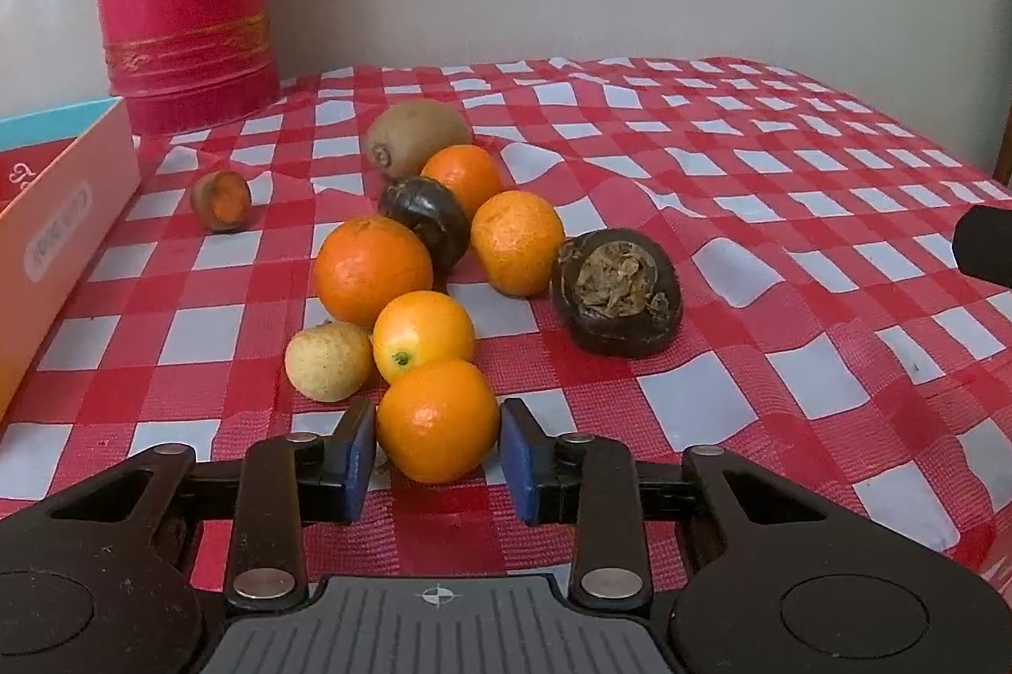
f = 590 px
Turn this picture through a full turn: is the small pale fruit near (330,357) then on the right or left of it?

left

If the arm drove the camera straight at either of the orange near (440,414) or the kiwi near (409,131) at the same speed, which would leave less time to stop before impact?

the orange

